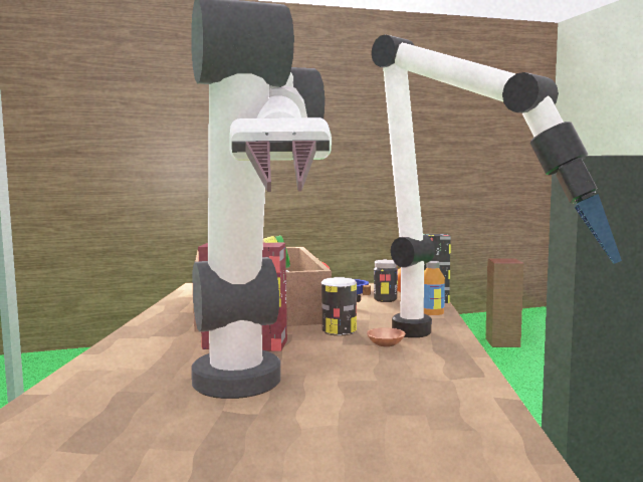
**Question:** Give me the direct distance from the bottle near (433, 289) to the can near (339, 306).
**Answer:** 27.8 centimeters

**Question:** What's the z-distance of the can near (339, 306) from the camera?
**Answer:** 116.0 centimeters

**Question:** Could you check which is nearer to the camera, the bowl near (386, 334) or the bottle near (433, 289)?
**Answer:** The bowl

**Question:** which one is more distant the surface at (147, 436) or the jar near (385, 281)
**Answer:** The jar near (385, 281)

